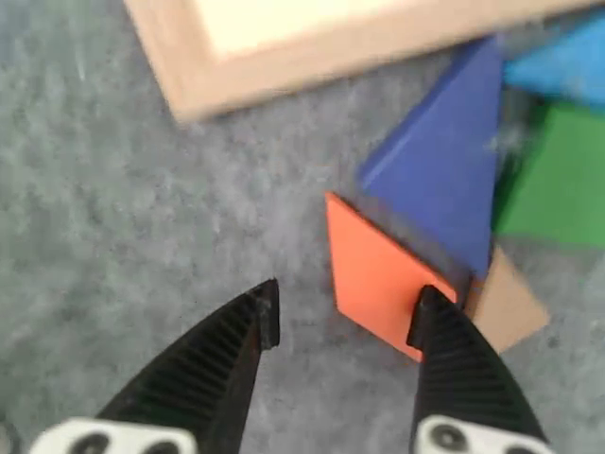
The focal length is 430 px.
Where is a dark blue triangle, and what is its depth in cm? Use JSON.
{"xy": [431, 170], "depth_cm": 10.8}
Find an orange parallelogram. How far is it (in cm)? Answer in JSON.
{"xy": [379, 278], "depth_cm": 12.0}
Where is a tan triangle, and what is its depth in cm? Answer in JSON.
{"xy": [503, 307], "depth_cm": 12.9}
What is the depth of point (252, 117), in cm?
10.7
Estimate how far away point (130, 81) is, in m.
0.10
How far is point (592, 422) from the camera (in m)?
0.16
